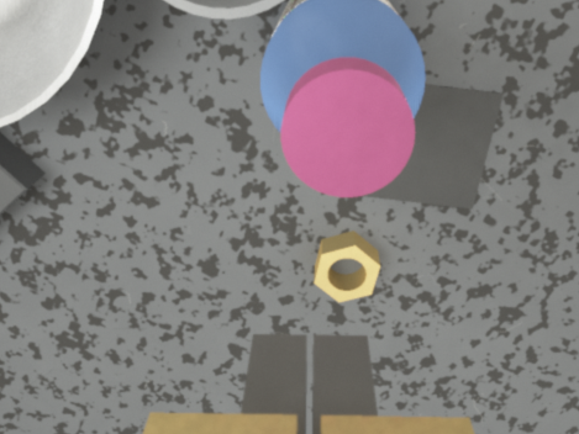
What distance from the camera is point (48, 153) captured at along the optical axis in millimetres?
308

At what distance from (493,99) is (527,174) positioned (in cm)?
4.7

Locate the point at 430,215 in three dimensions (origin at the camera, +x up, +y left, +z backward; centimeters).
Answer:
(0.1, -7.6, -31.2)

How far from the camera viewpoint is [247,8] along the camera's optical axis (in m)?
0.172

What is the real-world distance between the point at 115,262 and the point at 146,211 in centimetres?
3.9

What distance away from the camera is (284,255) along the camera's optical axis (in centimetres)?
32.9

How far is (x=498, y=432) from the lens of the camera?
1.250 feet

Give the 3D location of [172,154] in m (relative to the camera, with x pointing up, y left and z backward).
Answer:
(0.033, 0.061, -0.305)

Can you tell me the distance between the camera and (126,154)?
30.6cm

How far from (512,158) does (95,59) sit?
0.701 feet

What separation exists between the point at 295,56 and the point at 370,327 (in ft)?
0.753

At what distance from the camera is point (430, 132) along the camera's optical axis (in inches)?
11.37

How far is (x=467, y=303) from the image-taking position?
1.105 ft

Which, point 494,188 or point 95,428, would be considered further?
point 95,428

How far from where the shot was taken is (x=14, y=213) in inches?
12.84
